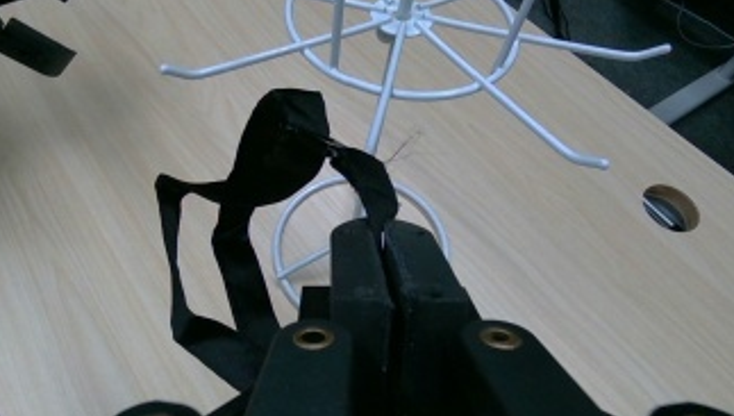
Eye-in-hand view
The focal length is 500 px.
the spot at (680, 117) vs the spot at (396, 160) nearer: The spot at (396, 160)
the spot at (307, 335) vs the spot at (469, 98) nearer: The spot at (307, 335)
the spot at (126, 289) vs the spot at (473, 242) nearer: The spot at (126, 289)
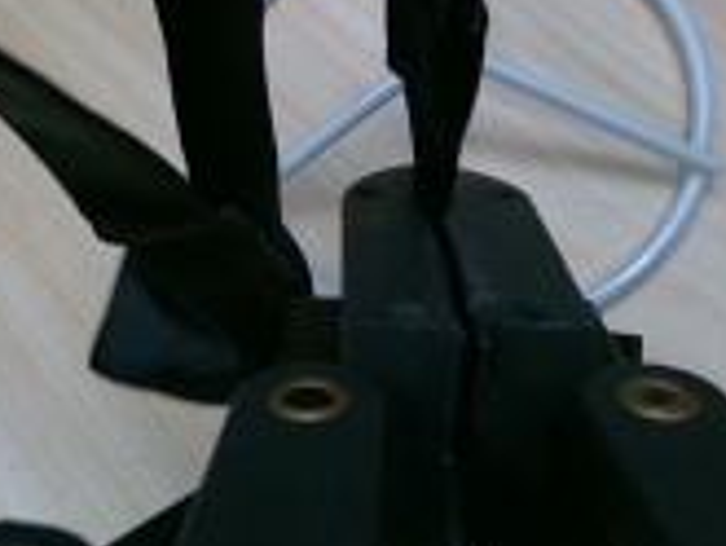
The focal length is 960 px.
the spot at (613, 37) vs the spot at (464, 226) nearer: The spot at (464, 226)
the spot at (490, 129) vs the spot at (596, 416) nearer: The spot at (596, 416)
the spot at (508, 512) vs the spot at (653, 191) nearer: The spot at (508, 512)
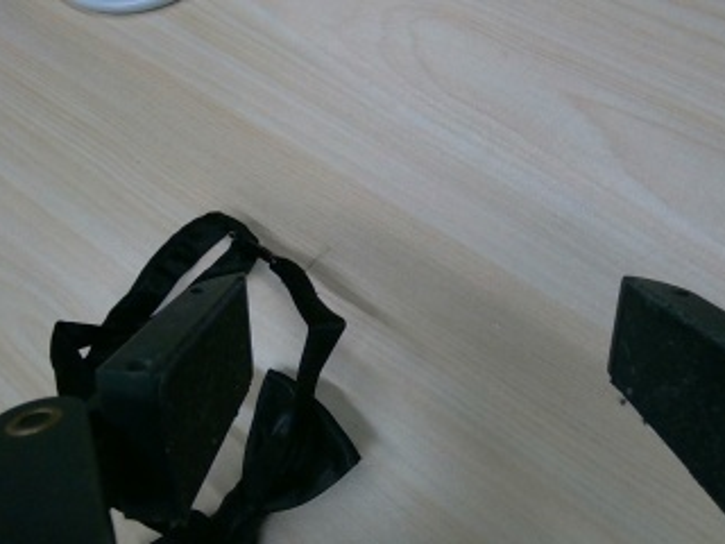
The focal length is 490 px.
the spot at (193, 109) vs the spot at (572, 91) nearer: The spot at (572, 91)
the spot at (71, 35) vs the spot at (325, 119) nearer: The spot at (325, 119)
